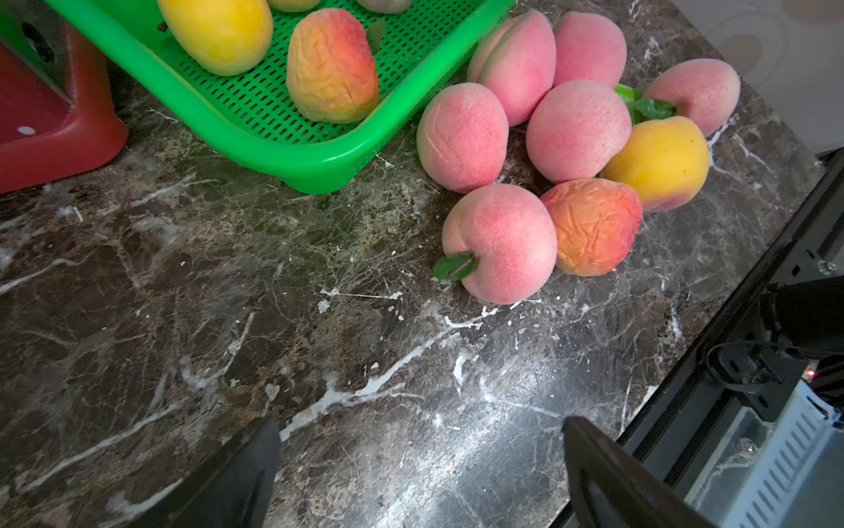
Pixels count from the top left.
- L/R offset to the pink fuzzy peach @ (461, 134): Right 0.031 m
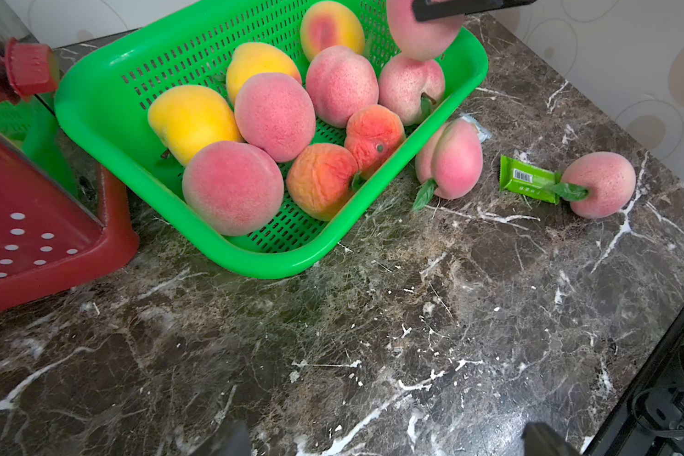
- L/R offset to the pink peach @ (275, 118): Left 0.097 m
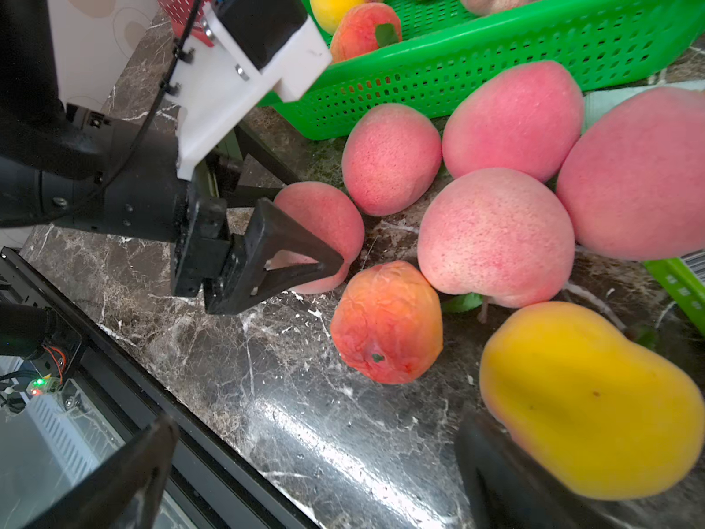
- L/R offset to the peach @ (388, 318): Right 0.038 m
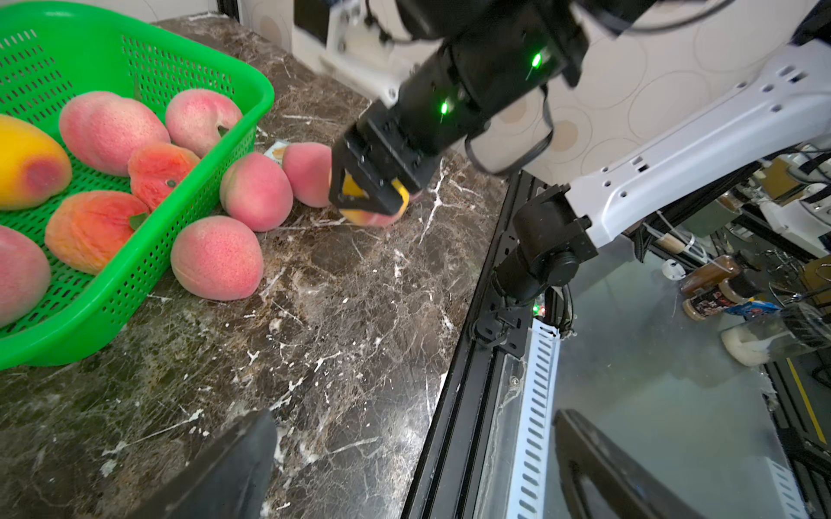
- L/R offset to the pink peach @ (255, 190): Left 0.166 m
